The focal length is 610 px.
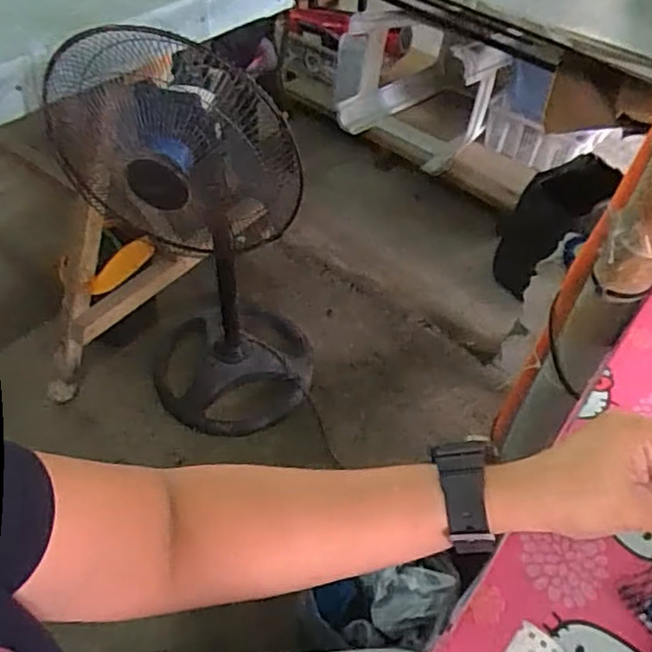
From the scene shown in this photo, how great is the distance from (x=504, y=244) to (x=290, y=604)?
1.32 m

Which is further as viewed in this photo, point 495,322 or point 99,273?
point 495,322

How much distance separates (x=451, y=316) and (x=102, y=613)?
1.48 m

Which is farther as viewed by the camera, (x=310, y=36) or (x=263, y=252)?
(x=310, y=36)

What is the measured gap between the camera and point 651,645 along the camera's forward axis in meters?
0.42

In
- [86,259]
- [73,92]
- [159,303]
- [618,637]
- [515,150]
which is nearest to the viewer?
[618,637]

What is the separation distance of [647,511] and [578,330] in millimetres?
420

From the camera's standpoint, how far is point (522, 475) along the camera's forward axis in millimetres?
342

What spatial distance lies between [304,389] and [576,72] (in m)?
1.00

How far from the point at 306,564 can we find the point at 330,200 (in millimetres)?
1765

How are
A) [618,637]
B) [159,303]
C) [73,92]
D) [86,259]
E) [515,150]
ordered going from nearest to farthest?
1. [618,637]
2. [73,92]
3. [86,259]
4. [159,303]
5. [515,150]

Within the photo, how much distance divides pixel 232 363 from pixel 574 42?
1.10 m

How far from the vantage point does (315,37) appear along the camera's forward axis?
2.19 m

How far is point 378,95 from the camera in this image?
224.5 cm

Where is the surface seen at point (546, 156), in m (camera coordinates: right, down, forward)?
(0.718, -0.554, 1.998)

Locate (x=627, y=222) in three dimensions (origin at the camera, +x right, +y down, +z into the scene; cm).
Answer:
(29.0, -10.0, 59.0)

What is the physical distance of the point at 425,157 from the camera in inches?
79.83

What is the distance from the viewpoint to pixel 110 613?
35.0cm

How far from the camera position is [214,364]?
1558 mm

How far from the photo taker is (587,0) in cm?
154.1

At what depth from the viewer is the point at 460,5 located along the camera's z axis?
1505 millimetres

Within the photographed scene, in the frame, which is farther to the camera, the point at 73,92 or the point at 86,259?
the point at 86,259

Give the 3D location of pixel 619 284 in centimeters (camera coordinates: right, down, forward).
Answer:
(30.0, -4.2, 62.6)
